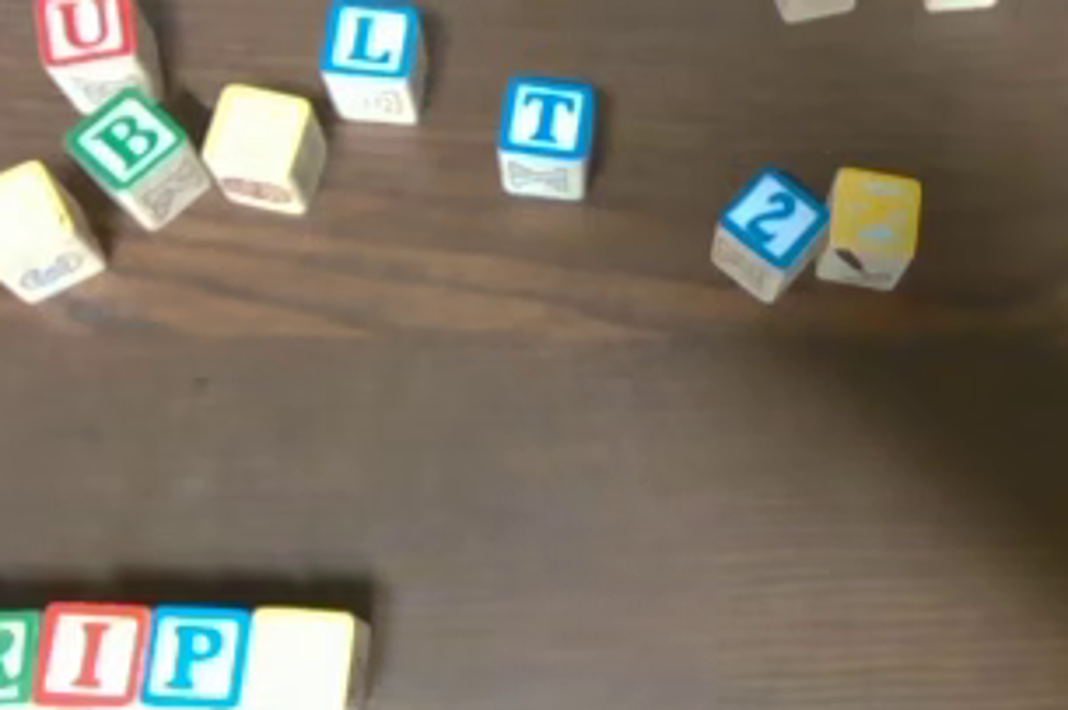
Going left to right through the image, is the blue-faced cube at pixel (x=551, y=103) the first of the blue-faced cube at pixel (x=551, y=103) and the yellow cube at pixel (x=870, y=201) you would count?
yes
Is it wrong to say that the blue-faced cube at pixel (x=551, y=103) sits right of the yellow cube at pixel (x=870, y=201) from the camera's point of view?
yes
